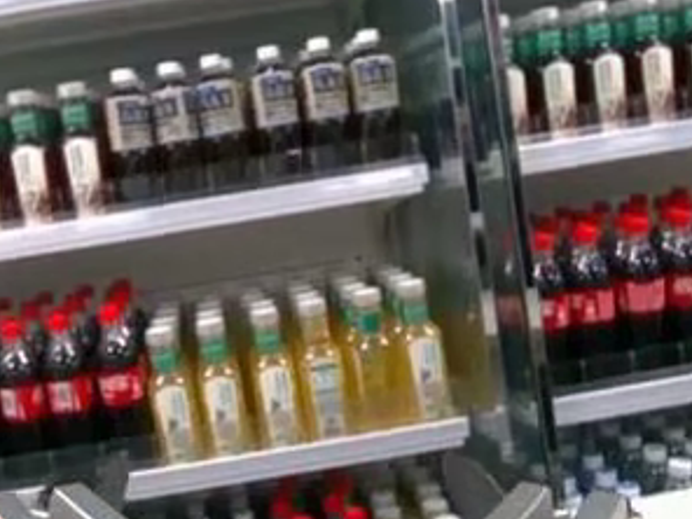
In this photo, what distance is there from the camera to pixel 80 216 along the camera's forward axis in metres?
1.038

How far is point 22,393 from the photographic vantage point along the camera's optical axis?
101.8cm

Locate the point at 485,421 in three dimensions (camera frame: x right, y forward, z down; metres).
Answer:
(0.181, 1.054, 0.217)

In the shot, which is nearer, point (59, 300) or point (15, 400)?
point (15, 400)

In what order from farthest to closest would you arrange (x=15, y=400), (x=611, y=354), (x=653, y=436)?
(x=653, y=436) > (x=611, y=354) > (x=15, y=400)

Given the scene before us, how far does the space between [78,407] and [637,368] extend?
2.650 feet

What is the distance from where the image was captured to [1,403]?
1.023 m

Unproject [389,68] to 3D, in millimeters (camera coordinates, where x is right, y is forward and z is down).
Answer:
(58, 1121, -272)

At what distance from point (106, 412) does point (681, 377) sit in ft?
2.686

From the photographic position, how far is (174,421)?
1054 millimetres

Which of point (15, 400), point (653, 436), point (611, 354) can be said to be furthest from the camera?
point (653, 436)

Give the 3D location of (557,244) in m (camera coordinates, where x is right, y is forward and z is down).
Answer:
(0.303, 1.171, -0.022)

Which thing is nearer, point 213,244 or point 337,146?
point 337,146

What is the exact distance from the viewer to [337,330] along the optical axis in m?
1.145

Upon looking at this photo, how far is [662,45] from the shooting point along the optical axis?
1185 millimetres

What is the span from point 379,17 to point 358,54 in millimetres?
128

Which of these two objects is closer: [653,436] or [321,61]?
[321,61]

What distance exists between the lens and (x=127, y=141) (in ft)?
3.461

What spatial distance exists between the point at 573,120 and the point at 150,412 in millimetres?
743

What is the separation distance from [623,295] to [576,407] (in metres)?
0.182

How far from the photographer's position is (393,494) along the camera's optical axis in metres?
1.252

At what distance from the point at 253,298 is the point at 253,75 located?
13.42 inches

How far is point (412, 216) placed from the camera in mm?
1219
